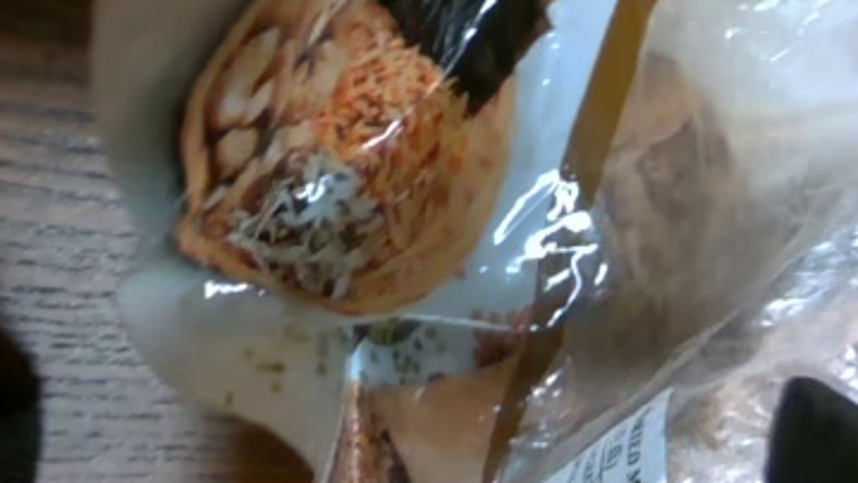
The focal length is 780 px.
The packet at (x=431, y=168) sits 2in from the gripper's fingertips.
